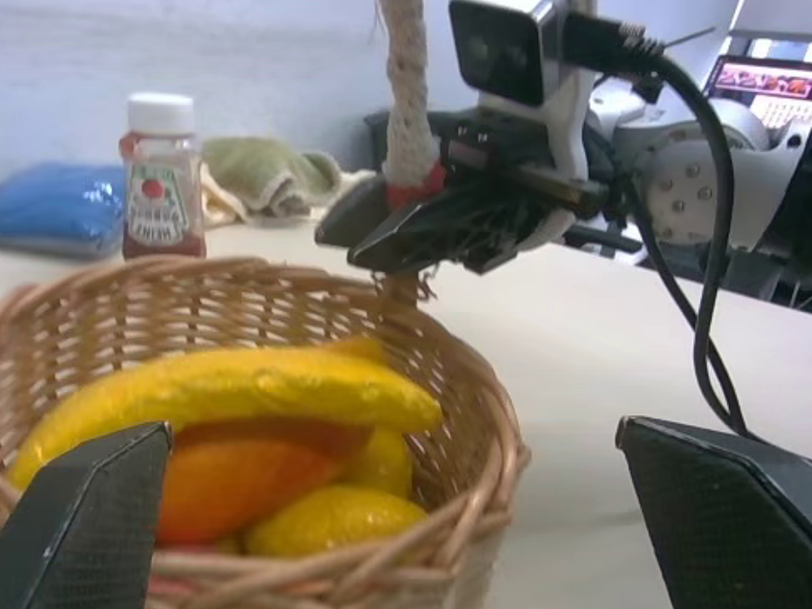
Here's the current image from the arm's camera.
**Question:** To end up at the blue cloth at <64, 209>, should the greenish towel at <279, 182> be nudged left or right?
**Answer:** left

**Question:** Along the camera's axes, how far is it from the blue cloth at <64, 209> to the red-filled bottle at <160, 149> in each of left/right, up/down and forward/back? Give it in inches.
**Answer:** 4.4 right, 0.7 up, 4.0 back

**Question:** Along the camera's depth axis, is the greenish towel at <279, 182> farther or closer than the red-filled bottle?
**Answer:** farther

